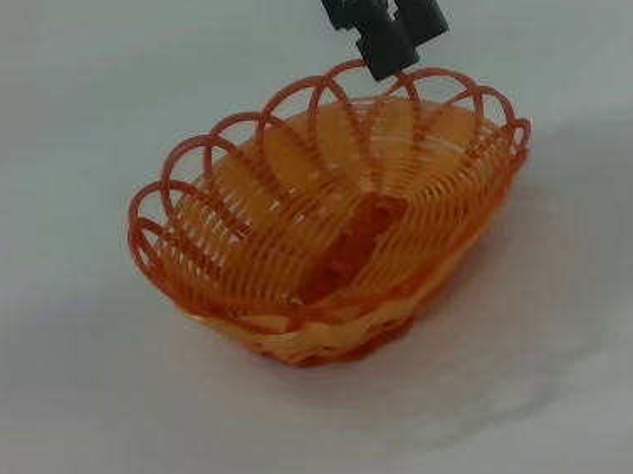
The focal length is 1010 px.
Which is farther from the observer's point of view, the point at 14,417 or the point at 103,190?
the point at 103,190

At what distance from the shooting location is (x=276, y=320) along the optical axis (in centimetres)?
31.6

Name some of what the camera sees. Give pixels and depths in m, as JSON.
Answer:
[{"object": "basket", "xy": [329, 212], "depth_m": 0.386}]

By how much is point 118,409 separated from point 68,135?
8.77 inches

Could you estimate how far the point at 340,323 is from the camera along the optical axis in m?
0.318

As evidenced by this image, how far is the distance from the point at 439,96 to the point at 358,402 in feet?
0.741

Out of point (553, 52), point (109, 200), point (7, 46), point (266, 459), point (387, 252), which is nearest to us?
point (266, 459)

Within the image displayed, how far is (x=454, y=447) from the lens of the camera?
30.5 centimetres

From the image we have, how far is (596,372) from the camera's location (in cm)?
32.6

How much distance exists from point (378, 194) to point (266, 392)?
96 mm

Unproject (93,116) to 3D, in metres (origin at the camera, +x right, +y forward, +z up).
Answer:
(-0.118, 0.537, 0.064)

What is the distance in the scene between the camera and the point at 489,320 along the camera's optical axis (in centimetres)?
35.4

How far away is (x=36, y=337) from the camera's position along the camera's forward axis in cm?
37.8

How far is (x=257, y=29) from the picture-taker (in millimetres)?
617

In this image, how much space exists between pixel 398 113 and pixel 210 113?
14.2 cm

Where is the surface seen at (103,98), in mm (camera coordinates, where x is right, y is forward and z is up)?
(-117, 556, 76)

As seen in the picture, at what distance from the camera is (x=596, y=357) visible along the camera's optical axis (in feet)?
1.089

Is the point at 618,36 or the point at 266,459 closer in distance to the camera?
the point at 266,459
